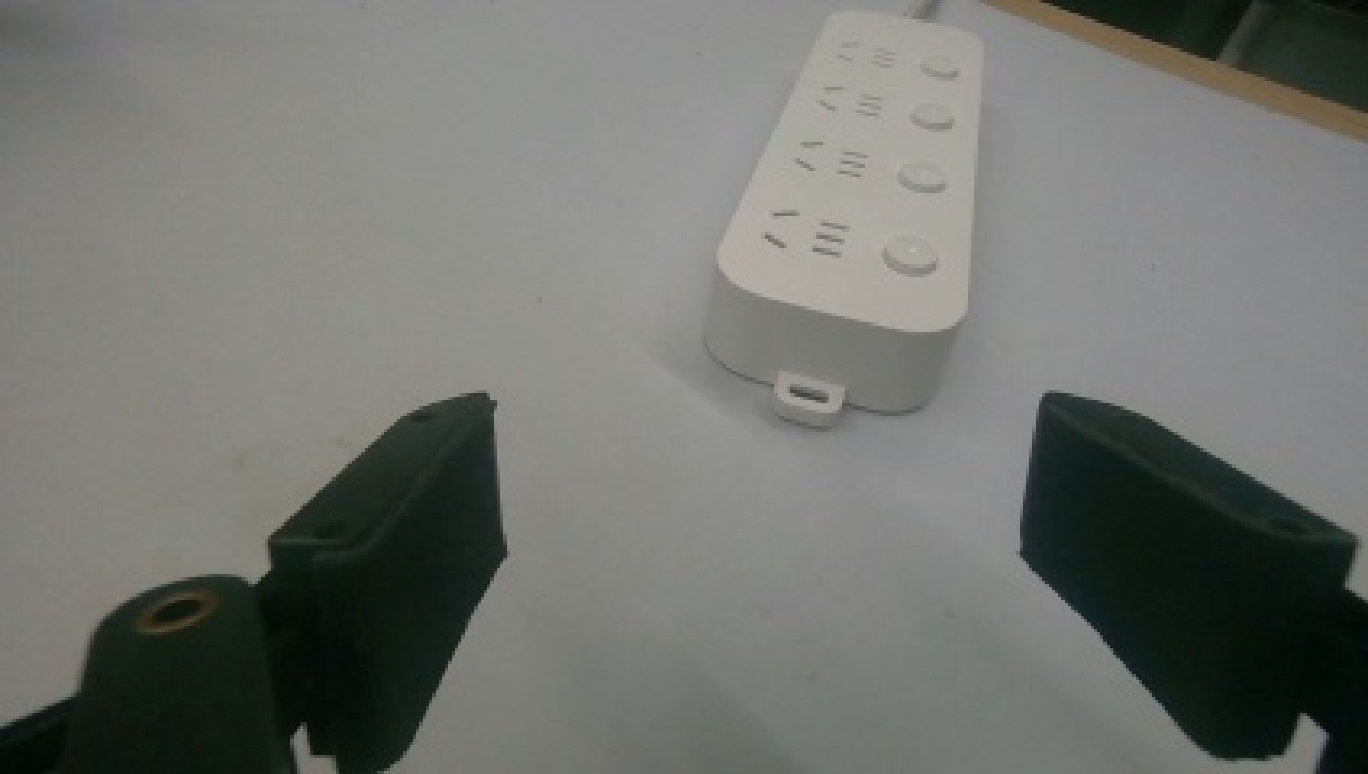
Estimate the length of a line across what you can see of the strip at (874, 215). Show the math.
Actual size ≈ 6.4 cm
Edges: (747, 192), (973, 233)
Apparent size = √((973 − 747)² + (233 − 192)²) = 230 px
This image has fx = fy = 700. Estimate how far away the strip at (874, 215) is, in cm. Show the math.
Distance from the camera = focal length × actual size ÷ apparent size = 700 × 6.4 ÷ 230 = 19.5 cm
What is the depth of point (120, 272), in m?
0.211
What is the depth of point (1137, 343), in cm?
21.7
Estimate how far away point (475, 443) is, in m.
0.084
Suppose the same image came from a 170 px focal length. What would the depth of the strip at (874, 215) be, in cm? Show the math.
Distance from the camera = focal length × actual size ÷ apparent size = 170 × 6.4 ÷ 230 = 4.7 cm
